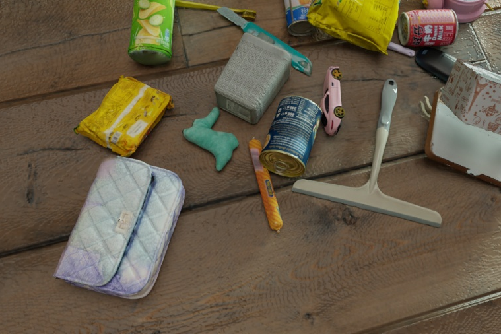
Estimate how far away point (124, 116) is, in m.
0.948
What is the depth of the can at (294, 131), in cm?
97.0
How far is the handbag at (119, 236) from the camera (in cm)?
88.5
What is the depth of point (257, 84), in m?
0.960
